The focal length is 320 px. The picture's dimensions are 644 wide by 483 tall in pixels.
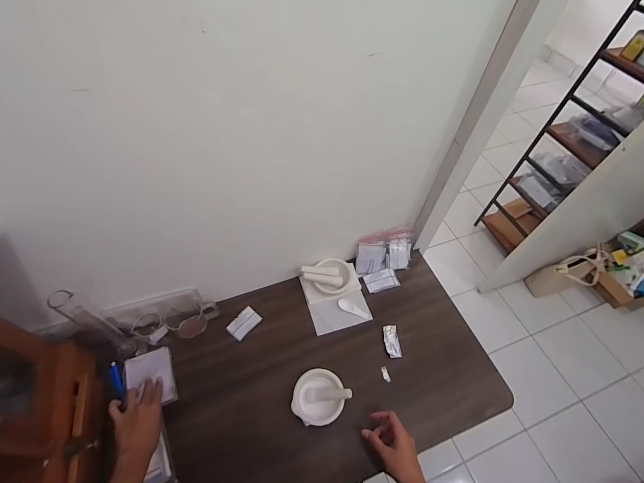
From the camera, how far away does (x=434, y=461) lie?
1.331 meters

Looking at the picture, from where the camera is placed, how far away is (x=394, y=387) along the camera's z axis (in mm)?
689

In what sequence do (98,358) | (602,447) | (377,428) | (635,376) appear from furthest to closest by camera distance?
(635,376), (602,447), (98,358), (377,428)

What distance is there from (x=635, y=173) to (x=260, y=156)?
132.3 cm

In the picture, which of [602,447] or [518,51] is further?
[602,447]

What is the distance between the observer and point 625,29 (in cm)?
104.6

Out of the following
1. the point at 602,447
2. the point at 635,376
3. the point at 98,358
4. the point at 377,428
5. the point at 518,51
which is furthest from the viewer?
the point at 635,376

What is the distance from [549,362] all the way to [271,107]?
1.726 m

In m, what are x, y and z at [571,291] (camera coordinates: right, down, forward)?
(1.339, 0.270, 1.702)

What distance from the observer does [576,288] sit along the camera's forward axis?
66.84 inches

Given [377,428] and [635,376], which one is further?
[635,376]

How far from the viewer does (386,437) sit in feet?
1.994

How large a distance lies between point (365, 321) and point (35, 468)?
2.053 ft

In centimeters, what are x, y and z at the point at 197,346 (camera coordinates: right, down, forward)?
(-28.6, 24.2, 72.7)

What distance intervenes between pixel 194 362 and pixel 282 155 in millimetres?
501

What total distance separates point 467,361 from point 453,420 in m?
0.129

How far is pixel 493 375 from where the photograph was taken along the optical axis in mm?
702

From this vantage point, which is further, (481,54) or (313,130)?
(313,130)

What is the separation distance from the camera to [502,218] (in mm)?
1792

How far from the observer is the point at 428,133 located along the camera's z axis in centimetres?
62.5

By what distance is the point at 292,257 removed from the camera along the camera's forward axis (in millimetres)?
802

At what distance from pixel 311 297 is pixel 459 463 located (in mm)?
1089

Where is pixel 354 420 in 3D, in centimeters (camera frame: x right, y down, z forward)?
(6.7, 37.1, 65.6)
